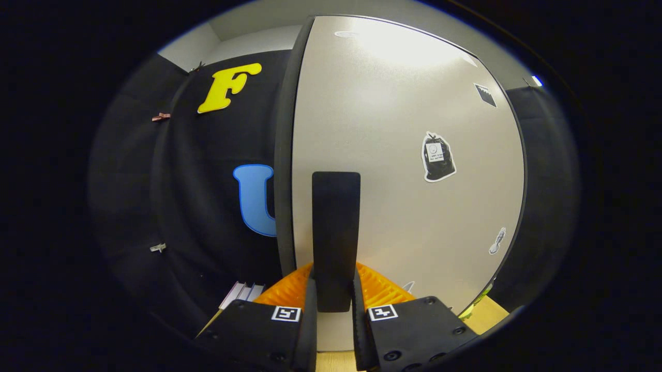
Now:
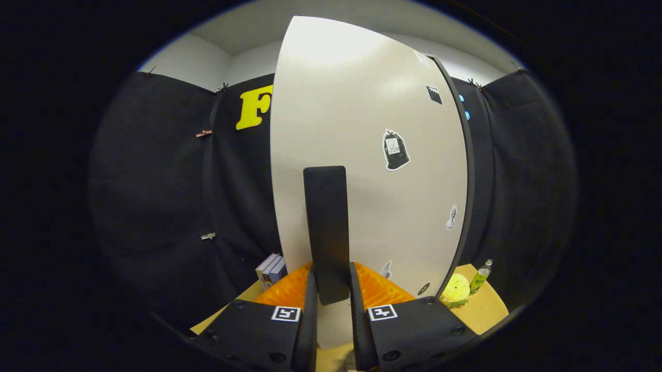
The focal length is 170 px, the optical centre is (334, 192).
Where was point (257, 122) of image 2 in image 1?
[223, 105]
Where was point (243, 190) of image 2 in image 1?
[195, 191]
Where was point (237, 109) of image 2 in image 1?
[205, 90]
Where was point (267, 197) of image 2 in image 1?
[224, 202]
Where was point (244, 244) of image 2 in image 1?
[199, 258]
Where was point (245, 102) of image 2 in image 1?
[216, 82]
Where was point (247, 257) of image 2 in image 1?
[206, 273]
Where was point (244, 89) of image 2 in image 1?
[220, 68]
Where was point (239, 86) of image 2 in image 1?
[216, 65]
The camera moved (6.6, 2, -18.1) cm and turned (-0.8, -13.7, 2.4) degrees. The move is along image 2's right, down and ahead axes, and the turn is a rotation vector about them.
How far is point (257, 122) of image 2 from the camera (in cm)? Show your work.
In image 1: (223, 105)
Lens distortion: too large to triangulate
Depth ~ 79.3 cm
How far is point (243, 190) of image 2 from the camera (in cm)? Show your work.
In image 1: (195, 191)
Lens distortion: too large to triangulate
Depth ~ 80.8 cm
